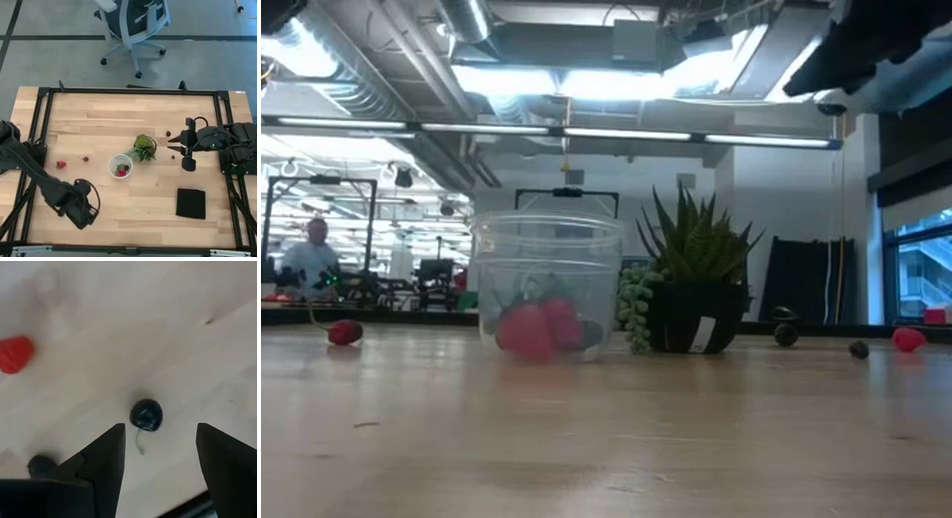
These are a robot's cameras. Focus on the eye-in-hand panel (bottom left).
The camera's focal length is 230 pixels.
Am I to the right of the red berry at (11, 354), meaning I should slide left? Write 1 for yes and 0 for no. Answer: 1
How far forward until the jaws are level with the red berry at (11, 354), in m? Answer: 0.065 metres
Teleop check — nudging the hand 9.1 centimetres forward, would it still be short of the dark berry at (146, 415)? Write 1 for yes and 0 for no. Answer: 0
